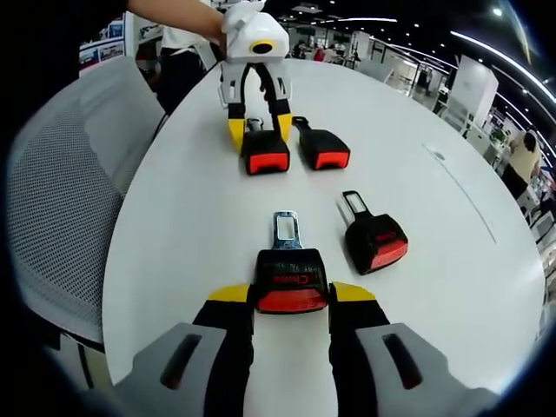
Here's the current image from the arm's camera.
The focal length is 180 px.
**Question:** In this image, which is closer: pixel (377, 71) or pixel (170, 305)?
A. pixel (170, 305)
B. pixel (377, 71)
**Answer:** A

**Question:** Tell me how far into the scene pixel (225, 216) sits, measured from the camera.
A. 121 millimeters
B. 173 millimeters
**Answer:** B

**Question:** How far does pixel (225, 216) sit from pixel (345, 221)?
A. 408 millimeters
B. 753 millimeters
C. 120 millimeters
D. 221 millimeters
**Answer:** C

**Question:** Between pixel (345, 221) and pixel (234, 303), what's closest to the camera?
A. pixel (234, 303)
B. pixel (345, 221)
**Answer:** A

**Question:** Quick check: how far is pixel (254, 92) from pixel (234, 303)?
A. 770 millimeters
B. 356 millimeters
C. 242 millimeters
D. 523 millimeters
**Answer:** D

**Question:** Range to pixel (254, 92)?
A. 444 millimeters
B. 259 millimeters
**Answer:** A

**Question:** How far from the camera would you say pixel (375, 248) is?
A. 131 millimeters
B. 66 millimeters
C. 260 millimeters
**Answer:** A

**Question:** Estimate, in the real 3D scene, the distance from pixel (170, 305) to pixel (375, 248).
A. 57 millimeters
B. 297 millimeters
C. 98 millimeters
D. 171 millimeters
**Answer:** D

